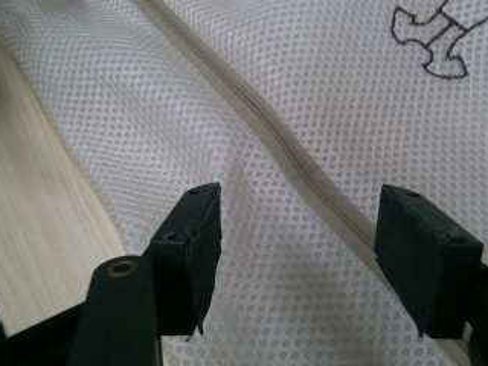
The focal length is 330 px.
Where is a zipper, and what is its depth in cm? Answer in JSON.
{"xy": [351, 224], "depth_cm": 13.1}
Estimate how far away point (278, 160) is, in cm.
14.1
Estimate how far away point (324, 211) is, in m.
0.134
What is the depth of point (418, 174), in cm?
13.9
